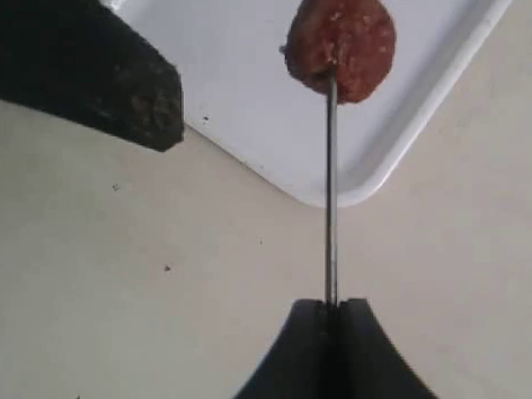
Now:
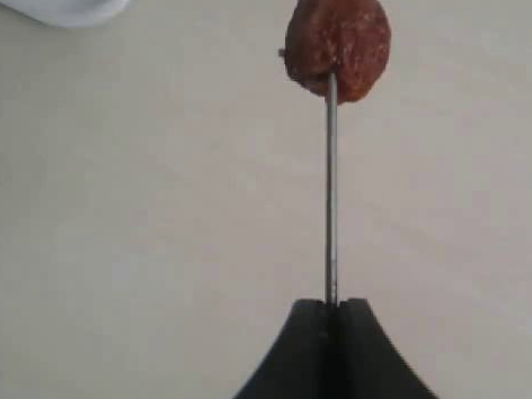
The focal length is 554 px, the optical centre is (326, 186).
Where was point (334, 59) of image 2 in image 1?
moved
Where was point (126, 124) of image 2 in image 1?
hidden
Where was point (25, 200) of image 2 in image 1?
[252, 369]
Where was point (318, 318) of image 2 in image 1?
on the gripper
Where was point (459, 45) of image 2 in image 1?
out of view
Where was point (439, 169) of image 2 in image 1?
out of view
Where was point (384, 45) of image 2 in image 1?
moved
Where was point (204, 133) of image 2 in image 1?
[437, 336]
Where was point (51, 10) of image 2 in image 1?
[308, 192]
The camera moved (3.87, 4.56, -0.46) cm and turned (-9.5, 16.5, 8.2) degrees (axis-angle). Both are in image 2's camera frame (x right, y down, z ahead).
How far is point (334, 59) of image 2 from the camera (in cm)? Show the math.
Match in image 1: it moved, so can't triangulate
Depth by eye ≈ 10.9 cm
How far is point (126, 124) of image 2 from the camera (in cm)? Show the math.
Match in image 1: hidden, so can't triangulate
Depth by eye ≈ 25.6 cm
